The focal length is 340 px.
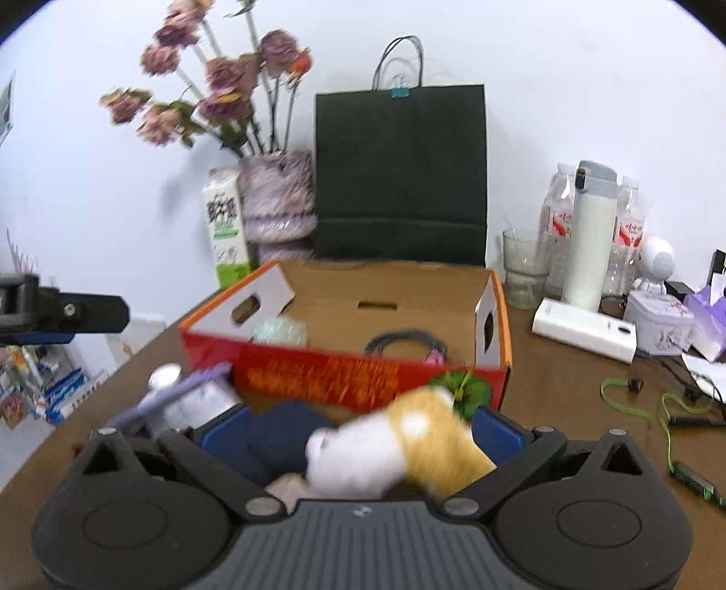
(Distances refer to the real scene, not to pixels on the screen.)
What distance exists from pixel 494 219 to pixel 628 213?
0.251 metres

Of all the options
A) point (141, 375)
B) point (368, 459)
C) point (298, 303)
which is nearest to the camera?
point (368, 459)

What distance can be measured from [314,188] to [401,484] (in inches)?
18.60

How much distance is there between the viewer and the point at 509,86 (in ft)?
1.358

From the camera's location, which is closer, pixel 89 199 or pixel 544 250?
pixel 544 250

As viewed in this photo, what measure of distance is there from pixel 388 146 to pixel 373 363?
331mm

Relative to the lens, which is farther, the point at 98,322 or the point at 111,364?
the point at 111,364

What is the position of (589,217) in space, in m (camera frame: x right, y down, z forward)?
(0.299, -0.146, 0.360)

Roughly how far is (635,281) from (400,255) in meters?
0.449

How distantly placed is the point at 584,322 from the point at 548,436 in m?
0.382

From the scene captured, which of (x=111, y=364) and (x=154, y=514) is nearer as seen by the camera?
(x=154, y=514)

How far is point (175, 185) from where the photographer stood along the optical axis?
2.159 feet

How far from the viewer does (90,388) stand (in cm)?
107.9

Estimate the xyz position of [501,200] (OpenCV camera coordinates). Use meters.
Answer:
(0.236, -0.218, 0.518)

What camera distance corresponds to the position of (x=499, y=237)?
549 mm

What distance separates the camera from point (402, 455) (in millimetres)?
213

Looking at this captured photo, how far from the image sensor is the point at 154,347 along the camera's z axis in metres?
0.440

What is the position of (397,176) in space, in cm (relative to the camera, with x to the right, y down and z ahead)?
(4.7, -21.4, 44.7)

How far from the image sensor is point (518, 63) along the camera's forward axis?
0.386 meters

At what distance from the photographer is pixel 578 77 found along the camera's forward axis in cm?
36.3

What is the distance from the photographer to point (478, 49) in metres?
0.392

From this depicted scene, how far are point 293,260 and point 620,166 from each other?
0.595 m

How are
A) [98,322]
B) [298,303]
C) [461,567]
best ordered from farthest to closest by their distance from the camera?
[298,303]
[98,322]
[461,567]
